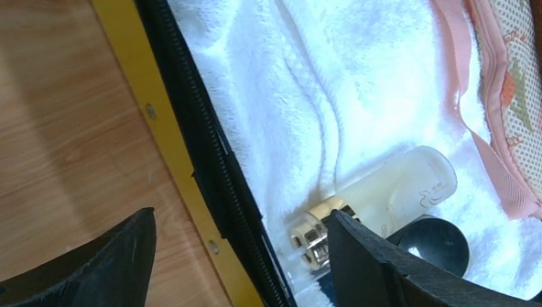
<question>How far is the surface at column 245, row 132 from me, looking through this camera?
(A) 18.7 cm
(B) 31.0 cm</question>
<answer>A</answer>
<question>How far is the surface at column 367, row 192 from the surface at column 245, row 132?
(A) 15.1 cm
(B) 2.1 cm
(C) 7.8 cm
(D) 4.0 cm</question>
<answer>C</answer>
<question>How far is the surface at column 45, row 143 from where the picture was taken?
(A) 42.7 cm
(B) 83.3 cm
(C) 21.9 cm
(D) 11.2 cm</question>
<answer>C</answer>
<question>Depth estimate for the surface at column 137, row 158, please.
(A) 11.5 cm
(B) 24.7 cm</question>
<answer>B</answer>
